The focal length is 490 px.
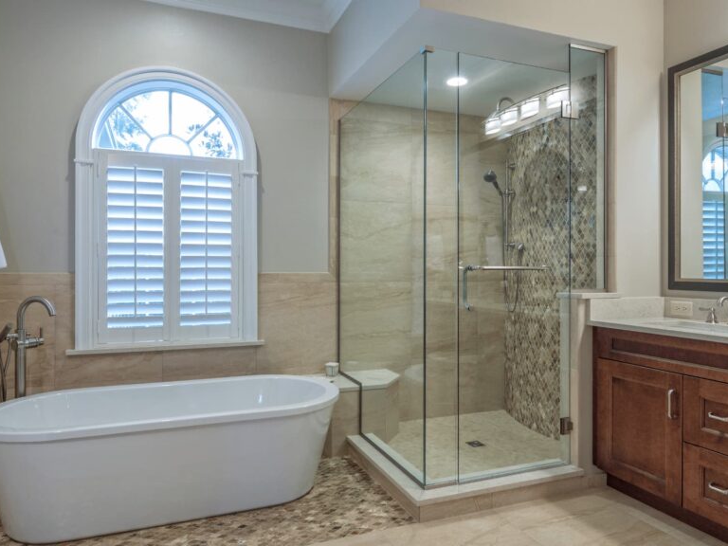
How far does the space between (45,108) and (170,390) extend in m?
1.80

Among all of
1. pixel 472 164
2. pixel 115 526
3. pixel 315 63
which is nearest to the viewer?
pixel 115 526

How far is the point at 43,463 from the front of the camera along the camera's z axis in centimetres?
201

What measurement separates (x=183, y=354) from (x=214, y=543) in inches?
48.8

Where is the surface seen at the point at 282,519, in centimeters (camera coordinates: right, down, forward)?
(-40, 119, 236)

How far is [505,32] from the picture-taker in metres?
2.56

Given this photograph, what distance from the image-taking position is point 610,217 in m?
2.81

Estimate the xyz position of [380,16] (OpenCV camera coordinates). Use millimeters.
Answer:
(87, -1394, 2689)

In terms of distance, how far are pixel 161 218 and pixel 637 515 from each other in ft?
9.96

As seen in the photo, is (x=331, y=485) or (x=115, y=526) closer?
(x=115, y=526)

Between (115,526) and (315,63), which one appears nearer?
(115,526)

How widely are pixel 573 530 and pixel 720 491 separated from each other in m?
0.63

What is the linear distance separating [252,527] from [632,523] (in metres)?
1.79

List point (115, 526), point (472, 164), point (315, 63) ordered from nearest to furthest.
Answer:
point (115, 526) < point (472, 164) < point (315, 63)

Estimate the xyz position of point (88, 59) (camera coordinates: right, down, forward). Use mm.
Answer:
(-1653, -1282, 2893)

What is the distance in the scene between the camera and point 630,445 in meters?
2.58

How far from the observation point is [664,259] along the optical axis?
2.92 metres

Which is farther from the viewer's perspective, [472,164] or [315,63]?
[315,63]

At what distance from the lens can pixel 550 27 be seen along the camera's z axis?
2577mm

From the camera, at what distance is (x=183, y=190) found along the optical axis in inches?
120

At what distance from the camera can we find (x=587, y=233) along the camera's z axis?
9.47ft

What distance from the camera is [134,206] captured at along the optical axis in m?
2.94

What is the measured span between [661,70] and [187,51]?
113 inches
